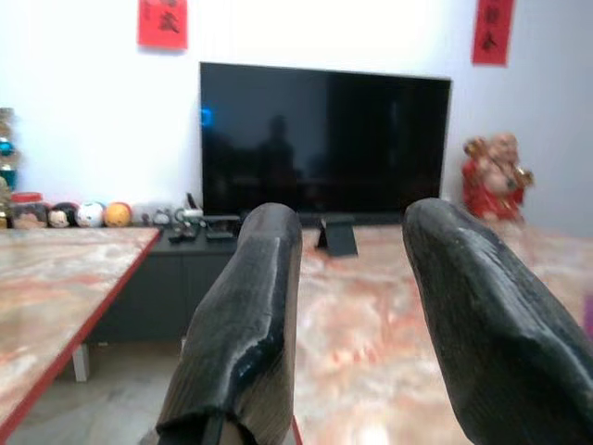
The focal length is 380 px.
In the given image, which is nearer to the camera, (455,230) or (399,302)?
(455,230)

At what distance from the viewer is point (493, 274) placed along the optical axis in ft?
0.206

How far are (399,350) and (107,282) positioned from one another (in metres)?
0.486

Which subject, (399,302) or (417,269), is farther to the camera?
(399,302)

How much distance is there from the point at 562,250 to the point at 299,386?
796 millimetres

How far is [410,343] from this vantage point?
450 millimetres

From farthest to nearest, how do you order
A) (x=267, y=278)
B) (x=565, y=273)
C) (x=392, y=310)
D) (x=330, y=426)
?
(x=565, y=273)
(x=392, y=310)
(x=330, y=426)
(x=267, y=278)

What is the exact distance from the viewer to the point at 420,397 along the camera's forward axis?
1.176 ft

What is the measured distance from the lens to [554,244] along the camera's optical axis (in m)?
0.905

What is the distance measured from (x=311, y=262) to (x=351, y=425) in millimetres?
426

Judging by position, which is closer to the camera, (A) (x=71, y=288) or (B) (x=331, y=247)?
(A) (x=71, y=288)

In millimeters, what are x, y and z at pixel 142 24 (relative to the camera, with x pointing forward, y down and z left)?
(1502, -793, 621)

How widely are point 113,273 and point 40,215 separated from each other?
3.434 feet

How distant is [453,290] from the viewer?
2.76 inches

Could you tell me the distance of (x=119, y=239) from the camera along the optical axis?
2.912 feet

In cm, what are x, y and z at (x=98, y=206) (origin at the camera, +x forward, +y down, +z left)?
(155.8, -4.9, 82.8)

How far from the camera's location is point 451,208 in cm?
8.7

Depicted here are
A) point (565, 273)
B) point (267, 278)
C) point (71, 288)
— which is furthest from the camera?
point (565, 273)

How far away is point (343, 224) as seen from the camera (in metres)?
0.783

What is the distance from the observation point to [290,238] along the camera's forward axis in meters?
0.079

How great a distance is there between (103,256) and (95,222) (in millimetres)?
886

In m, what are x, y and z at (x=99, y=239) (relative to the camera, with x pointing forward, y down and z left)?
(0.883, 0.052, 0.467)

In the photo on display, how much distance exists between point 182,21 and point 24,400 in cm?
154.8
